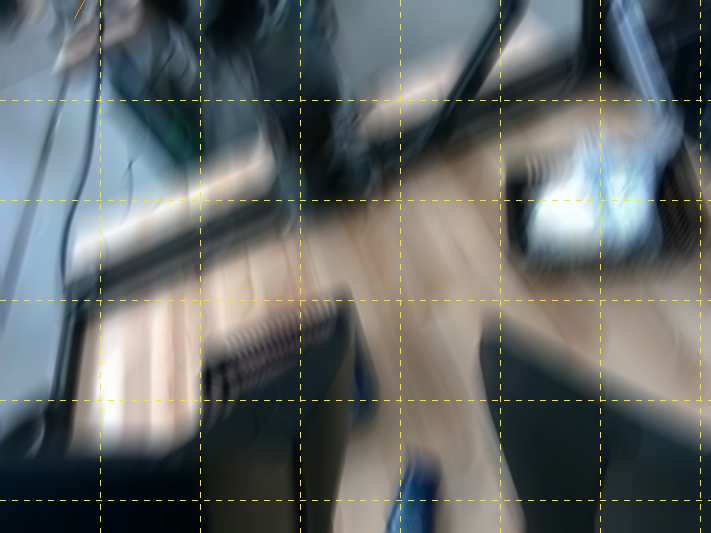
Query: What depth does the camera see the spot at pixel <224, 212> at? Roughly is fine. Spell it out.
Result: sixty-five centimetres
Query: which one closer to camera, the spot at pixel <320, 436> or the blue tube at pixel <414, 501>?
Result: the spot at pixel <320, 436>
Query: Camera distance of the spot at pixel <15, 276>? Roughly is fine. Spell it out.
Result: two hundred thirty-nine centimetres
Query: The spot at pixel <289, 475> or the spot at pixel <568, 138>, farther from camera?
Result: the spot at pixel <568, 138>
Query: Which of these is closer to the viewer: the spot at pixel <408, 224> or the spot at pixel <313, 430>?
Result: the spot at pixel <313, 430>
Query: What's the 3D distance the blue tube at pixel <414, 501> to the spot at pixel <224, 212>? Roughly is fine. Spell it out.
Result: forty-four centimetres
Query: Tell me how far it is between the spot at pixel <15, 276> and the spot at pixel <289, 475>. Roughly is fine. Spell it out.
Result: two hundred eighty-six centimetres
